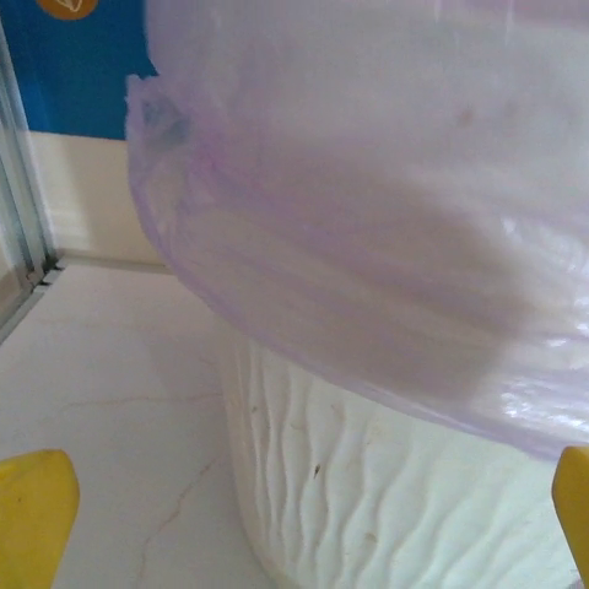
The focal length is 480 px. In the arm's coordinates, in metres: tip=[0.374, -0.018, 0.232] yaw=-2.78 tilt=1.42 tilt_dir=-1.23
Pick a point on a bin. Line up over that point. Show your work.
Bin: at (342, 491)
Spot straight below the gripper: below the picture
Error right in the picture ≈ 0.016 m
Error up in the picture ≈ 0.038 m
Picture right, in the arm's axes = (cos(yaw), sin(yaw)) = (cos(-2.78), sin(-2.78)) = (-0.935, -0.354)
Picture up, in the arm's axes = (-sin(yaw), cos(yaw)) = (0.354, -0.935)
Move = error right × picture right + error up × picture up = 0.016 × (-0.935, -0.354) + 0.038 × (0.354, -0.935) = (-0.002, -0.041) m
Target = tip + move = (0.374, -0.018) + (-0.002, -0.041) = (0.372, -0.059) m
Length of the move = √((-0.002)² + (-0.041)²) = 0.041 m
Lined up before moving (within 0.02 m)? 0.041 ≥ 0.02, so no
